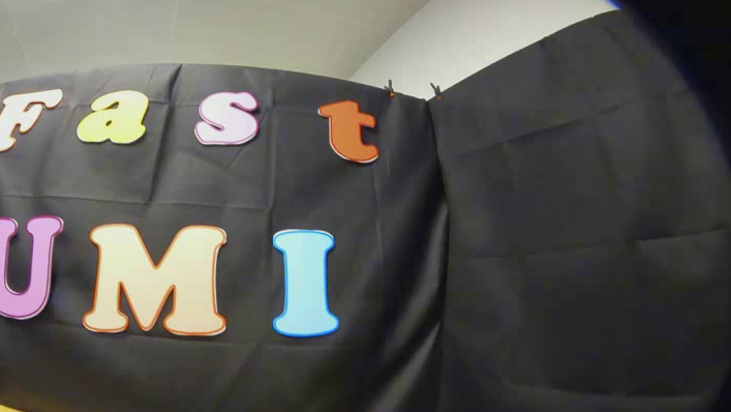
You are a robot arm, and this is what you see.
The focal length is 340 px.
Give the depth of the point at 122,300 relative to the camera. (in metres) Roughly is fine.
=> About 0.55 m
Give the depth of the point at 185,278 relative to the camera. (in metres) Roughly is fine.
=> About 0.62 m
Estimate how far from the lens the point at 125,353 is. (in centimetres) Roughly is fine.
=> About 51 cm
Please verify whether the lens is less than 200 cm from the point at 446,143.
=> Yes
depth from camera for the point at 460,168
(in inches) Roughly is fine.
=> About 40 in
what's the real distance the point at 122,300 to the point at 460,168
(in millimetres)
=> About 1025 mm
